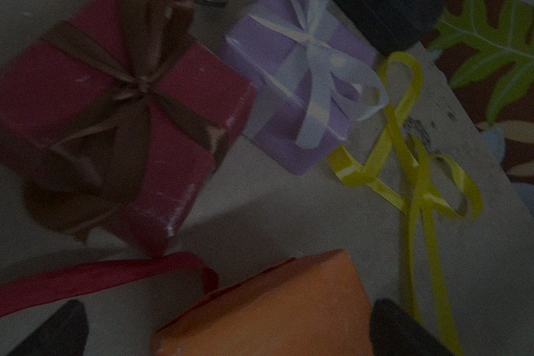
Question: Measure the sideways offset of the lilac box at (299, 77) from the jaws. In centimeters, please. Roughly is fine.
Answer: right 6

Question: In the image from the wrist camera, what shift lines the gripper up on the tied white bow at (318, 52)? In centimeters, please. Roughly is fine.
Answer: right 7, then up 4

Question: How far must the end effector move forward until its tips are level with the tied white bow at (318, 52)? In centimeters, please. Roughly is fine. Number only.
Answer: 21

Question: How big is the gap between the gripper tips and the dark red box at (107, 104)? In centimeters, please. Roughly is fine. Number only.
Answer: 13

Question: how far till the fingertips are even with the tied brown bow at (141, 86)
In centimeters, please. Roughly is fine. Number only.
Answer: 12

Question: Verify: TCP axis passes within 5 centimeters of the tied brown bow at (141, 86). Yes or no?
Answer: no

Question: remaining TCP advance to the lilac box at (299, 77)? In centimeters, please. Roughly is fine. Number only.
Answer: 19

